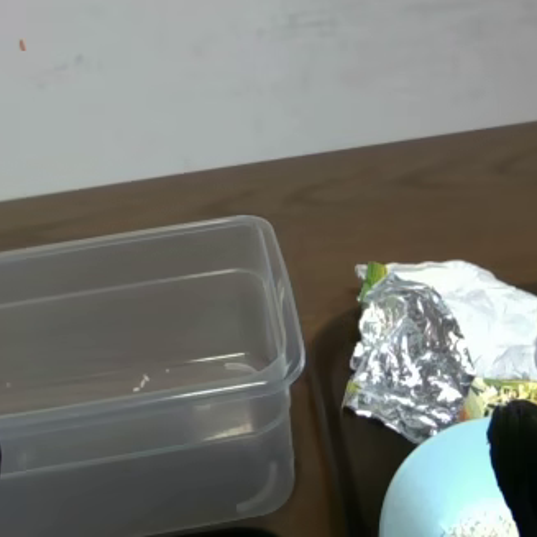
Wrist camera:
For the slowest grab of the white tissue at (523, 329), should the gripper parked at the right or left edge of the picture be used? left
To blur out the white tissue at (523, 329) for privacy, which half of the image should I blur, left or right? right
